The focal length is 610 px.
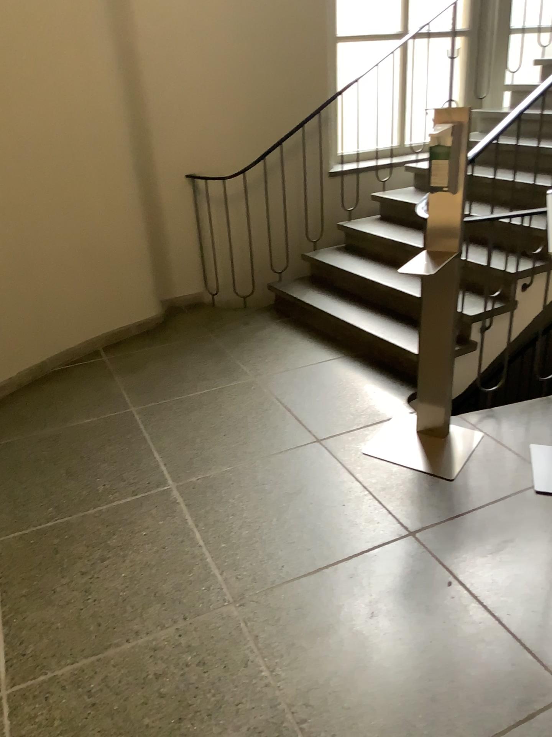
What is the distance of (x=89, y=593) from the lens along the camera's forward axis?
1971 millimetres

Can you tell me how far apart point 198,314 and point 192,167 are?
3.31 feet

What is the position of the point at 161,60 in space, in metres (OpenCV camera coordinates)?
(-0.72, -1.89, 3.83)

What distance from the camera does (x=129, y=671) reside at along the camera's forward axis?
1702 millimetres

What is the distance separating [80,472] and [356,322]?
175 cm

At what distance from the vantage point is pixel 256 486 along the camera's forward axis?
245 centimetres

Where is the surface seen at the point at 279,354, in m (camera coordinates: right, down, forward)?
(0.02, -0.04, 3.63)

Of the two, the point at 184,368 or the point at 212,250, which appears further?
the point at 212,250

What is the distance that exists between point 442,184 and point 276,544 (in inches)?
57.3

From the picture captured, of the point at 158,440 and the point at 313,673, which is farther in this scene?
the point at 158,440

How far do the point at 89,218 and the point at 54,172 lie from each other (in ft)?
1.10

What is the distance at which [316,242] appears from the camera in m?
4.78

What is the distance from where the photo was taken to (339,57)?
4578 mm

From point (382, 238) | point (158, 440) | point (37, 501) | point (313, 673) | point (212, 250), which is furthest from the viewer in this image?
point (212, 250)

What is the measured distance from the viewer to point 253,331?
3998mm

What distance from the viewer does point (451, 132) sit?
2229 millimetres

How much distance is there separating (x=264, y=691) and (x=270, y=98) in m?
3.79

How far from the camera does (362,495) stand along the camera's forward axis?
7.77 ft

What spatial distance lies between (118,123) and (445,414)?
2522 millimetres

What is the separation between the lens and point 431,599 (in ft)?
6.16

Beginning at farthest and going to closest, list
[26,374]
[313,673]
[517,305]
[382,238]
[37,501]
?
[382,238] > [26,374] > [517,305] > [37,501] > [313,673]

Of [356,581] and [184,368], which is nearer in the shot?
[356,581]

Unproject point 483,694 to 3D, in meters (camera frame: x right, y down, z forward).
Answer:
(0.54, 0.87, 1.59)
